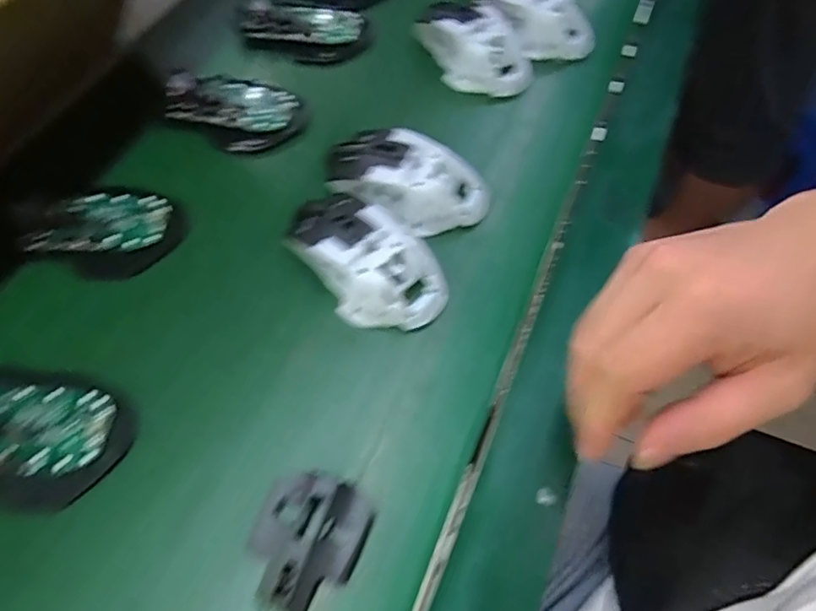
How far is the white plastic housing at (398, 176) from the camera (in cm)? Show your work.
Opposite edges: (339, 143), (482, 219)
Actual size ≈ 11.2 cm
Size in pixels = √((482 − 339)² + (219 − 143)²) = 162 px
Focal length ≈ 530 px
Depth = focal length × actual size / size in pixels = 530 × 11.2 / 162 = 36.6 cm
